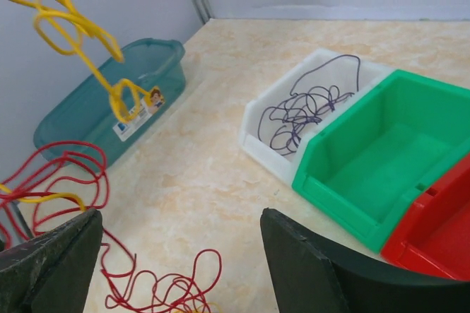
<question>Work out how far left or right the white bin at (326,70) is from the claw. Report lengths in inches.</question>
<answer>7.6 inches right or so.</answer>
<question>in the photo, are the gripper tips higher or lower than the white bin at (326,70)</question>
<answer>The gripper tips are lower in the photo.</answer>
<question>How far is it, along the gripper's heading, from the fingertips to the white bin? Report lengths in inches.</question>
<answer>Something like 11.8 inches.</answer>
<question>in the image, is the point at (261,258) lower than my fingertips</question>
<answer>Yes.</answer>
